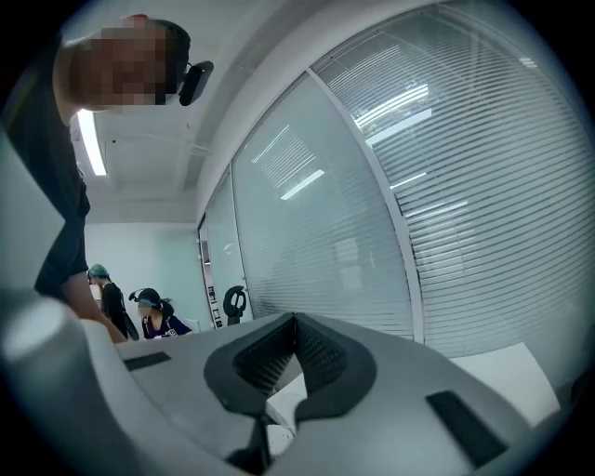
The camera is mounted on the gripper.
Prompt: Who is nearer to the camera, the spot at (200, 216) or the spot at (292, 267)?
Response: the spot at (292, 267)

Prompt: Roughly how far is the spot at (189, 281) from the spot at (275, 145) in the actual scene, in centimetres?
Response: 270.3 cm

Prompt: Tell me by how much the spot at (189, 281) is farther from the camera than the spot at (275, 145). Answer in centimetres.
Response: 143.7 cm

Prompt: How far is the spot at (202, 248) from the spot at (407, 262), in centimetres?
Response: 309.0 cm

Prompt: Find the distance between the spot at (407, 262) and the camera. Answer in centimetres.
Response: 33.9 cm

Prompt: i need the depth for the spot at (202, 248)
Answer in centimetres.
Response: 249.9 cm

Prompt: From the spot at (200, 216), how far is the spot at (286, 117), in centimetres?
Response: 229.0 cm

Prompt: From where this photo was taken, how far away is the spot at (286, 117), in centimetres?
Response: 67.5 cm

